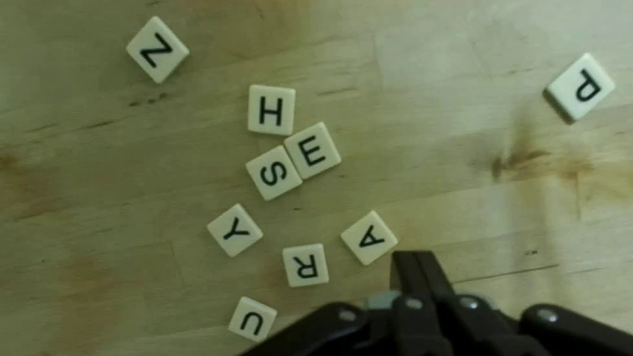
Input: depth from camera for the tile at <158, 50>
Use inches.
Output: 7.6 in
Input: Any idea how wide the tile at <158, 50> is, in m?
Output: 0.019 m
